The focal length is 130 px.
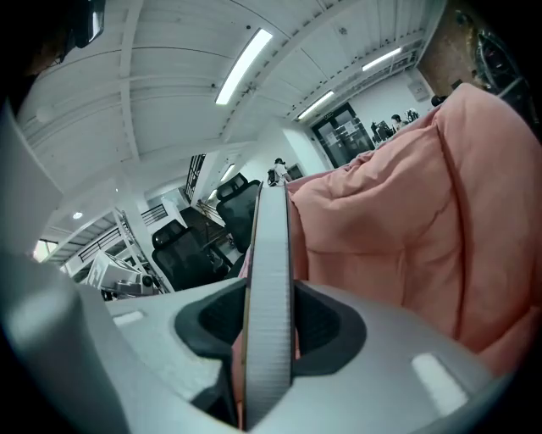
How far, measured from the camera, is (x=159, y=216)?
15.178 ft

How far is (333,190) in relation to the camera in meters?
0.255

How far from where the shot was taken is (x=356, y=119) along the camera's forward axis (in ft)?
10.249

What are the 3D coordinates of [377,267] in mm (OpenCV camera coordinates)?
(201, 101, 199)

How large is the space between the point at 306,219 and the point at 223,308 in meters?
0.275

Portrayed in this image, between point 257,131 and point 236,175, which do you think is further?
point 257,131

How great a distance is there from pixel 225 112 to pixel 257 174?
2.021 metres

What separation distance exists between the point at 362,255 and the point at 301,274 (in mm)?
157

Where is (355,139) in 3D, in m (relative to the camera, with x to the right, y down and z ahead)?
(2.690, -2.519, 3.465)

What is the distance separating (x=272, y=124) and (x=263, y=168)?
1240 millimetres

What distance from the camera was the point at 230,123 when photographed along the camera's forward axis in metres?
2.295

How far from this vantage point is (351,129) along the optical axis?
3384mm

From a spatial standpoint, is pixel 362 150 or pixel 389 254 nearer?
pixel 389 254

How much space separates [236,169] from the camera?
13.895 ft

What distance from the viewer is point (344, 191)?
232 millimetres

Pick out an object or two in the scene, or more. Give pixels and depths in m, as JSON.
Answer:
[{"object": "book", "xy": [269, 279], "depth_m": 0.089}]

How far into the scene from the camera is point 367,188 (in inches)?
7.68
